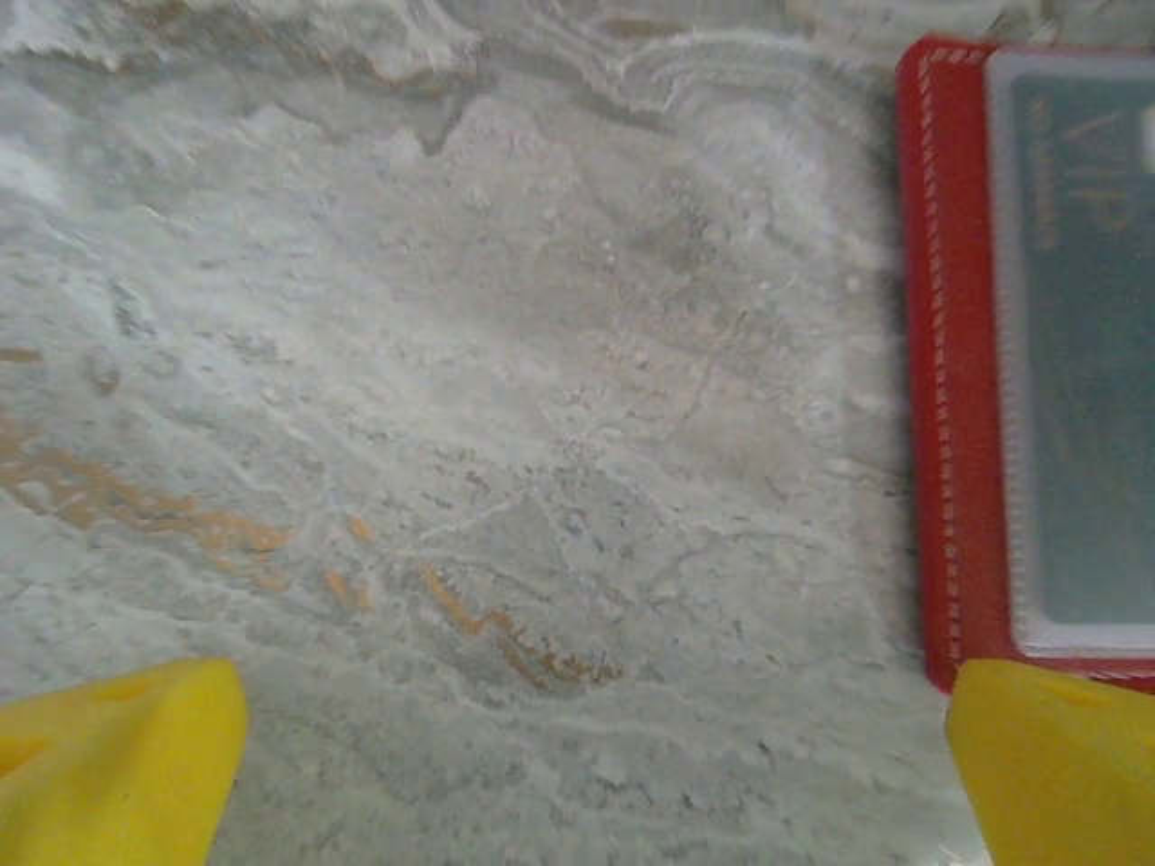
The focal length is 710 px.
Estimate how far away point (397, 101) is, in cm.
11.8
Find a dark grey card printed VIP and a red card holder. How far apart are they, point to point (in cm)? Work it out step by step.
Dark grey card printed VIP: pixel (1072, 118), depth ≈ 11.1 cm
Red card holder: pixel (941, 71), depth ≈ 11.2 cm
Offset across the image ≈ 2.2 cm
Depth offset = 11.2 - 11.1 = 0.1 cm
Total distance = √(offset across the image² + depth offset²) = √(2.2² + 0.1²) = 2.2 cm
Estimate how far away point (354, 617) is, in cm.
10.7
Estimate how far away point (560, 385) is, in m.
0.11
